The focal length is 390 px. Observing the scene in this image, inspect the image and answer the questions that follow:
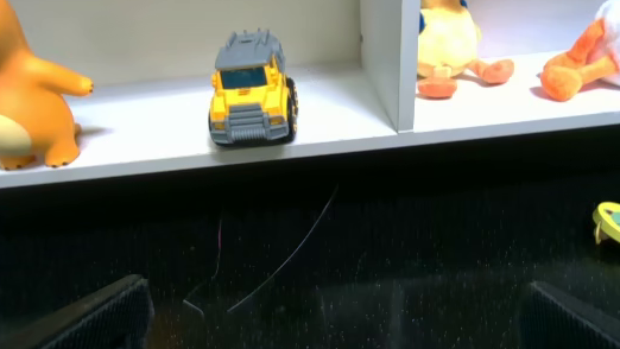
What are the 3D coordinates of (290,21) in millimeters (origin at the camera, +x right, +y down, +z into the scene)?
(-21, -167, 426)

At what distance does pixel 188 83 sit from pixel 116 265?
21.0 cm

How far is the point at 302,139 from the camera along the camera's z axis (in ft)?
0.989

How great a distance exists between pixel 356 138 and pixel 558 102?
0.547ft

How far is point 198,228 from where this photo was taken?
1.224 ft

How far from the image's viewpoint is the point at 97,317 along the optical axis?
0.257ft

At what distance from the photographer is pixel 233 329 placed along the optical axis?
27.1 centimetres

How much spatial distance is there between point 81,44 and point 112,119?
0.125 m

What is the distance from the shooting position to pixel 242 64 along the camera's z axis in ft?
0.811

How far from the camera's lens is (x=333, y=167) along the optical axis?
44.2cm

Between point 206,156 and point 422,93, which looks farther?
point 422,93

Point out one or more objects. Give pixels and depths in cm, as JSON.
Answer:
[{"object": "yellow truck", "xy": [252, 89], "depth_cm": 25.6}]

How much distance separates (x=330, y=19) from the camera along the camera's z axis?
0.425 meters

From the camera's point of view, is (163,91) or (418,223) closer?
(418,223)

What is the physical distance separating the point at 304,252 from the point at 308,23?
251 millimetres

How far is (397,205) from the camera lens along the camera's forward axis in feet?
1.232

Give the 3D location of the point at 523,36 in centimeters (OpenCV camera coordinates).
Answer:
(22.3, -14.4, 40.4)

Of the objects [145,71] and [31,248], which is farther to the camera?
[145,71]
